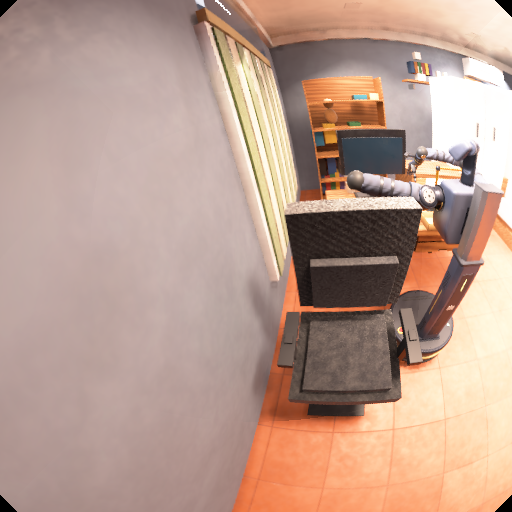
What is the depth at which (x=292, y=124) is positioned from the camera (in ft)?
9.68

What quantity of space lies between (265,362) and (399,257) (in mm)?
1058

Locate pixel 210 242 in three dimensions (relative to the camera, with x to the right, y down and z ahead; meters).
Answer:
(-0.161, -0.048, 0.736)

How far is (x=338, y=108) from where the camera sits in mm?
2279

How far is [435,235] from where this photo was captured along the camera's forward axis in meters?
1.05

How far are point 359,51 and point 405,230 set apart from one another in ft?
11.16

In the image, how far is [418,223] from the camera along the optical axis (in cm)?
56.4

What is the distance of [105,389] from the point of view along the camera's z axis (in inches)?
11.36

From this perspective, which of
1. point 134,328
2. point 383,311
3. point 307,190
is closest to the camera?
point 134,328

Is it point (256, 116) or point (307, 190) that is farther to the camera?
point (307, 190)

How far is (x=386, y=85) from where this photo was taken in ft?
6.75

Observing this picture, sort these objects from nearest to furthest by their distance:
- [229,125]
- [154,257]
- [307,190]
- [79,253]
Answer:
[79,253]
[154,257]
[229,125]
[307,190]

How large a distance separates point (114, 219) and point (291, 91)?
11.320ft

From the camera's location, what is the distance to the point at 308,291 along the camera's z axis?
90.2cm

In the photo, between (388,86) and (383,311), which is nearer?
(383,311)

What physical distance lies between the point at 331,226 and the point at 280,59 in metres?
3.33

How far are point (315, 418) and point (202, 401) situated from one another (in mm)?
896

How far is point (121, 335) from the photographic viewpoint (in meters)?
0.36

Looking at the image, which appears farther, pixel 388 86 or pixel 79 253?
pixel 388 86

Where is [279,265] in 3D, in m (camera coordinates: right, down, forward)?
(0.157, 0.063, 1.400)

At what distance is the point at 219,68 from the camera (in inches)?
25.72

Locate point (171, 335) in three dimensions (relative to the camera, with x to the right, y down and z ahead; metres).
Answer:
(-0.229, 0.215, 0.512)

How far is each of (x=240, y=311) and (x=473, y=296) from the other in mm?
2146
